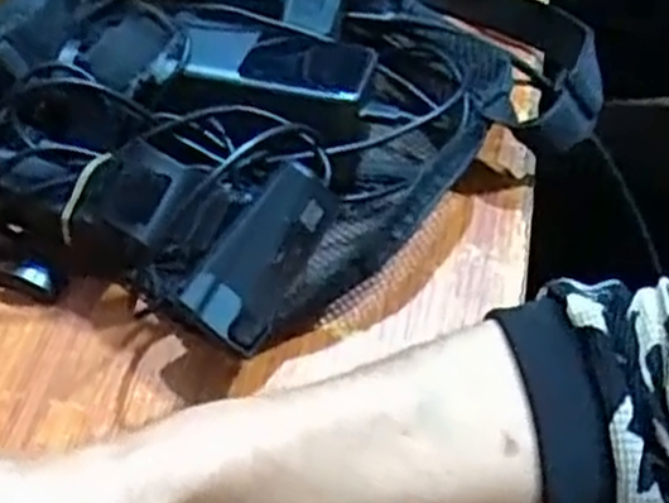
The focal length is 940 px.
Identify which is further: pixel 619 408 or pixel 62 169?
pixel 62 169

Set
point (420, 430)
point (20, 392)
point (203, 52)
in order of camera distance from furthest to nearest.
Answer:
point (203, 52) → point (20, 392) → point (420, 430)

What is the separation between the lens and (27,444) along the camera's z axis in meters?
0.36

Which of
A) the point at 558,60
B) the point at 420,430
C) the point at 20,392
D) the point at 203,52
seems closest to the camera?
the point at 420,430

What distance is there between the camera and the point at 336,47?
441 mm

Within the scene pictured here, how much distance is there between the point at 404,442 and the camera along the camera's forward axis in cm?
30.1

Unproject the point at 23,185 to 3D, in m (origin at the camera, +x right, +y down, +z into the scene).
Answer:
(-0.129, -0.027, 0.383)

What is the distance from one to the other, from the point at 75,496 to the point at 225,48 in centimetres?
23.3

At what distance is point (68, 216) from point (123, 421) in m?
0.09

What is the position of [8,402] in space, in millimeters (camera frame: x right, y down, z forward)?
(-129, 59, 367)

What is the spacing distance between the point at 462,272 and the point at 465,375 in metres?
0.11

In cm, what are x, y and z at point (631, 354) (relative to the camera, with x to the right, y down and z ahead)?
(9.7, 3.4, 31.7)

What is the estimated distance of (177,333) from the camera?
1.273 feet

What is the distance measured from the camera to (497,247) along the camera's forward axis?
42.4 cm

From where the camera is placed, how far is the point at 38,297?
398 millimetres

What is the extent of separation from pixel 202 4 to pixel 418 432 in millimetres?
245

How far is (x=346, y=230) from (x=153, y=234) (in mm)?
100

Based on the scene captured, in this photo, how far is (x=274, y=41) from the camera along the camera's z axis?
1.433 feet

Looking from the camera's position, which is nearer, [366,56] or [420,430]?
[420,430]

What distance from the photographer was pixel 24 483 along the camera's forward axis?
25.2cm

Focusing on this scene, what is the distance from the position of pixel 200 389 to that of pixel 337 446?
98 millimetres

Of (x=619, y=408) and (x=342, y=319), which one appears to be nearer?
(x=619, y=408)

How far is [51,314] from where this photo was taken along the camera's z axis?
15.59 inches
